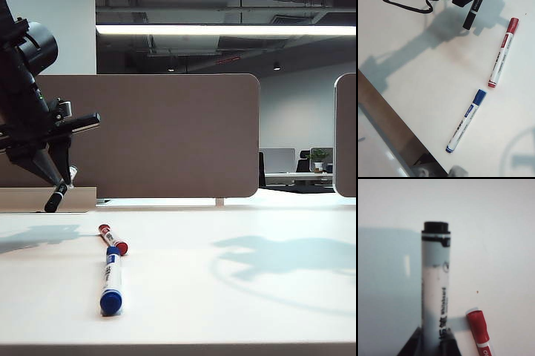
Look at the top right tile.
dist the red marker seen at <502, 53> to the blue marker seen at <466, 121>? 6.0 inches.
Between the spot at <388, 13> and the blue marker seen at <466, 121>, which is further from where the shot was taken? The spot at <388, 13>.
If I'm looking through this camera, how far away is the red marker seen at <502, 53>? 15.5 inches.
Which one is less deep in the scene, the spot at <521, 23> or the spot at <433, 63>? The spot at <521, 23>.
How far apart, point to point, are the spot at <470, 101> and the spot at <392, 163>? 9.2 inches.
Depth comparison between the spot at <392, 163> and the spot at <513, 49>: which is farther? The spot at <392, 163>.
What's the depth of the spot at <433, 45> in this frame? 18.7 inches.
From where this photo was taken, how far away is the spot at <470, 101>? 16.4 inches.
